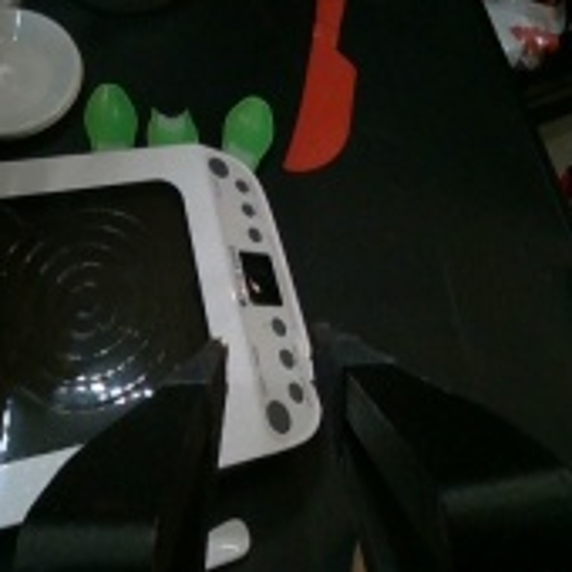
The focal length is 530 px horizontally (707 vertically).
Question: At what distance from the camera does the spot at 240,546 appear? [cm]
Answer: approximately 24.8cm

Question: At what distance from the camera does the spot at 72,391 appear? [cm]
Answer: approximately 23.1cm

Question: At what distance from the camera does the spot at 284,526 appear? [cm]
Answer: approximately 25.9cm

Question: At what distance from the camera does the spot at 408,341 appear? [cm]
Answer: approximately 32.4cm

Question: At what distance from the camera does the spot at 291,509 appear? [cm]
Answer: approximately 26.2cm

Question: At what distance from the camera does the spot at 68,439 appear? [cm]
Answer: approximately 22.3cm

